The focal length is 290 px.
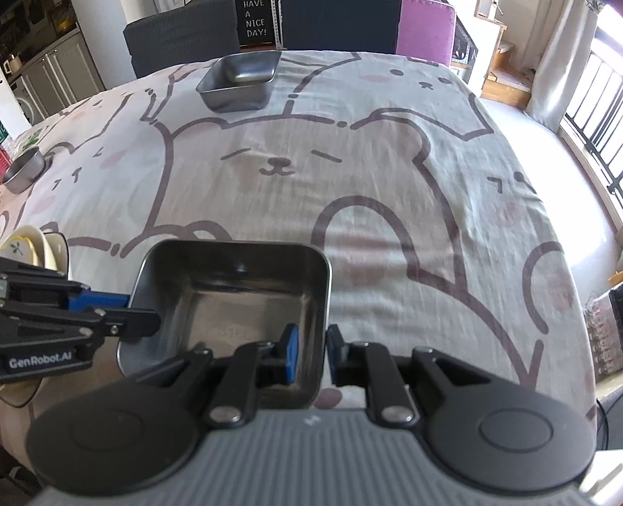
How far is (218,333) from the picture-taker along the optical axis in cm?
19.3

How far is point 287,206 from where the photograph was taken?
26.5cm

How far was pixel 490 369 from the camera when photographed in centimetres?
18.7

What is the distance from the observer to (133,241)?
10.04 inches

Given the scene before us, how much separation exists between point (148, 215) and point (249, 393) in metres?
0.272

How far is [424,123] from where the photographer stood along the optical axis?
32.7 centimetres

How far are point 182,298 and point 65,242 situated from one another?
0.150 metres

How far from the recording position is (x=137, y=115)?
1.230ft

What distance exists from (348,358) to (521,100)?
276.9cm

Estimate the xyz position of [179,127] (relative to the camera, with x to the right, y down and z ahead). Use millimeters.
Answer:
(-184, -192, 342)

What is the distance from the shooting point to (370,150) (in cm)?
30.2

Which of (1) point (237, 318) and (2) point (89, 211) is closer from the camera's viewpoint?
(1) point (237, 318)

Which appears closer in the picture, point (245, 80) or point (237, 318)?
point (237, 318)

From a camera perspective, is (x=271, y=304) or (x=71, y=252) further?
(x=71, y=252)

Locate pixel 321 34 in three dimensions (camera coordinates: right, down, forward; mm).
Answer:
(35, -765, 736)

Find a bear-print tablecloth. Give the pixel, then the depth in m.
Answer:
[351, 175], 0.282 m

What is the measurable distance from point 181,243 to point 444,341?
0.674 ft

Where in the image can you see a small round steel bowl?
[23, 171]

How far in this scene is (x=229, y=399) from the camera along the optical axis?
0.060 metres
